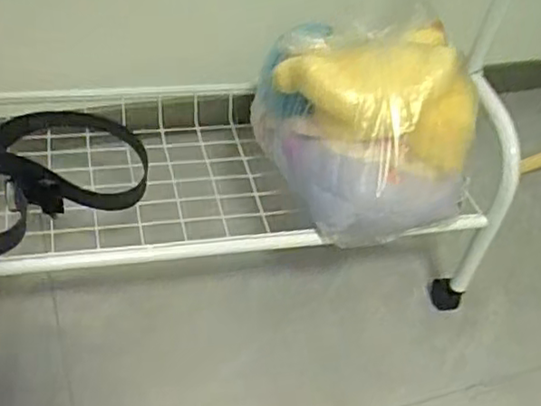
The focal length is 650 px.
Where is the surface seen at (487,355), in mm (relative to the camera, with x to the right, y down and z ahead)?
(290, 204, 886)

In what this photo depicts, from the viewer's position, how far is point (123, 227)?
2.573 ft

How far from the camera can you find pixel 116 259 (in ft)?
2.26

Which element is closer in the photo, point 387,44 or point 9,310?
point 387,44

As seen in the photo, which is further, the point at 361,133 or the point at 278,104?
the point at 278,104

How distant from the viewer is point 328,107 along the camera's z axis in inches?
27.93

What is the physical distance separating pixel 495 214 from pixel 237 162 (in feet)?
1.08

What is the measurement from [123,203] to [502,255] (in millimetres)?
593

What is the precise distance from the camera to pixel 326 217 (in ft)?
2.30

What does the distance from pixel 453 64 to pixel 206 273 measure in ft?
1.35

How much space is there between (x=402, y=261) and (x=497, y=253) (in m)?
0.17

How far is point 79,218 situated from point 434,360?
19.37 inches

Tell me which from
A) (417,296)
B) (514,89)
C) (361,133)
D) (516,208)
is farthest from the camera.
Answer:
(514,89)

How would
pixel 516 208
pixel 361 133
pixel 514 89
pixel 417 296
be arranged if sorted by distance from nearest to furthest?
pixel 361 133 < pixel 417 296 < pixel 516 208 < pixel 514 89

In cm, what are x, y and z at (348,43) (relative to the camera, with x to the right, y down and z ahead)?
(8.8, -17.9, 74.1)

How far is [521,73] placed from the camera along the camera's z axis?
1.45 m

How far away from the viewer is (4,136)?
0.86 meters

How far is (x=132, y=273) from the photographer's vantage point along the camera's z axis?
2.833 ft

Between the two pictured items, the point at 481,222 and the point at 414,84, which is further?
the point at 481,222

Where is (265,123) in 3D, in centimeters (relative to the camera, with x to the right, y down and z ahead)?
(-0.7, -9.7, 79.9)

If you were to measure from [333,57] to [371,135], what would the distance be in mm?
101

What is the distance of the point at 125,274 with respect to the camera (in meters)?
0.86

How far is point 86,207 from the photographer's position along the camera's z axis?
77.5 centimetres
